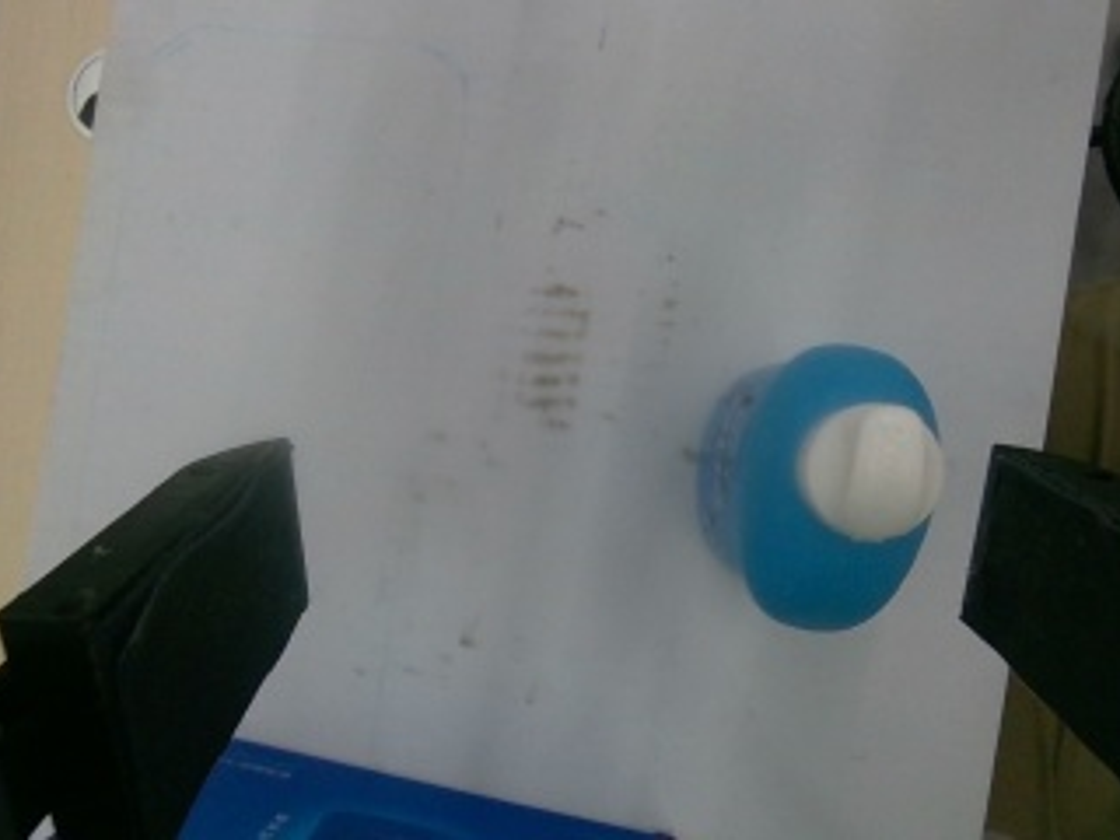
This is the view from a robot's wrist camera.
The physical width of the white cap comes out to three centimetres.
